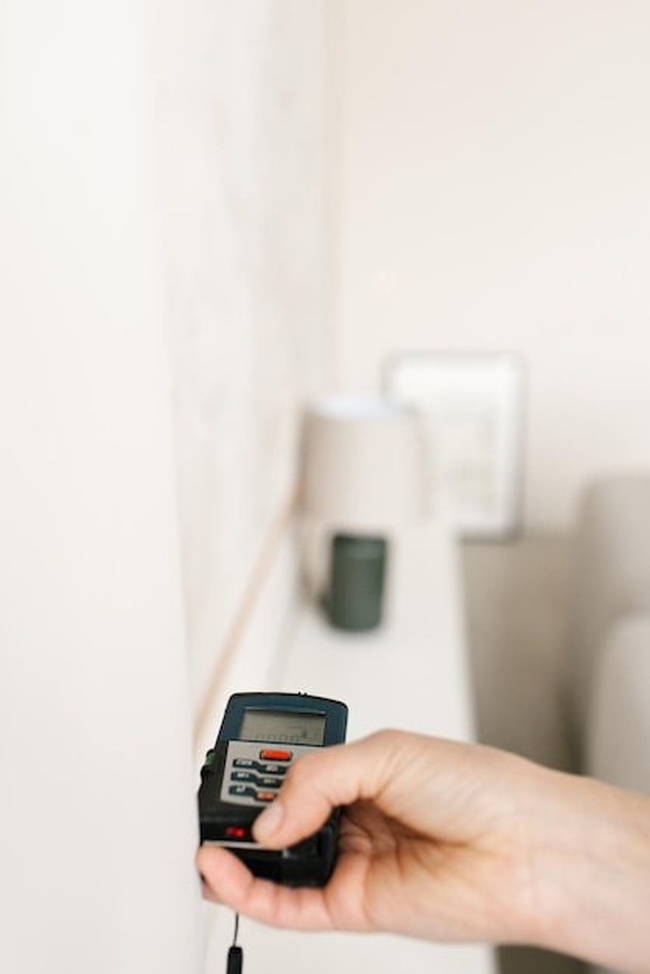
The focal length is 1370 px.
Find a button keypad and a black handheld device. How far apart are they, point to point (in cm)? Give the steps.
Button keypad: pixel (257, 770), depth ≈ 63.7 cm
Black handheld device: pixel (262, 778), depth ≈ 63.2 cm
Gap in the image plane ≈ 0.4 cm
Depth gap = 63.7 - 63.2 = 0.5 cm
Total distance = √(gap in the image plane² + depth gap²) = √(0.4² + 0.5²) = 0.6 cm
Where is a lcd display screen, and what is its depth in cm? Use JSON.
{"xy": [282, 727], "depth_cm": 65.7}
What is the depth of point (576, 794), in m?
0.664
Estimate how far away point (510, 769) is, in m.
0.653
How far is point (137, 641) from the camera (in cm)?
54.9
